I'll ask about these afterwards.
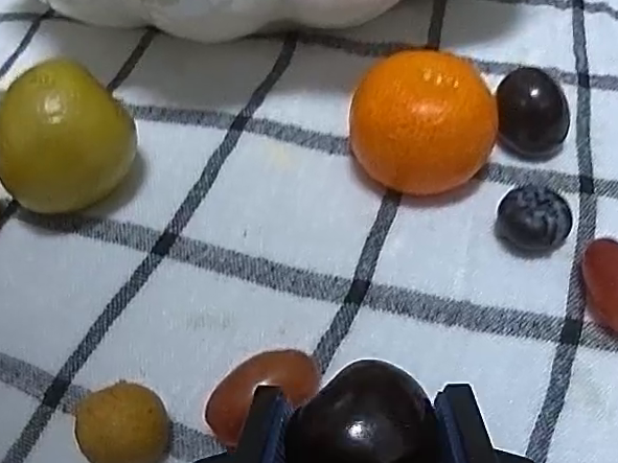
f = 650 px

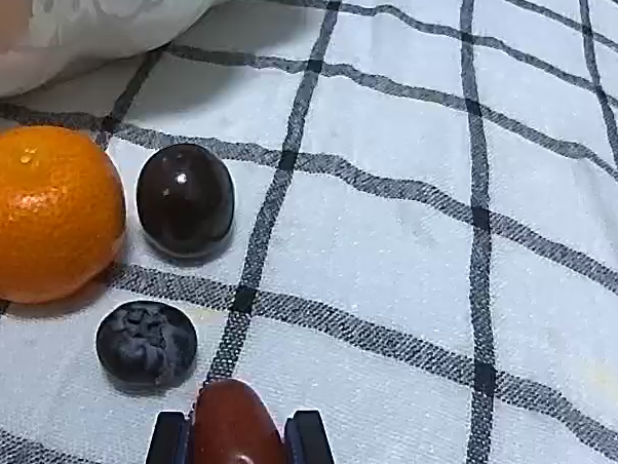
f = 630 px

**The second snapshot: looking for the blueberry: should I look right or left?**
left

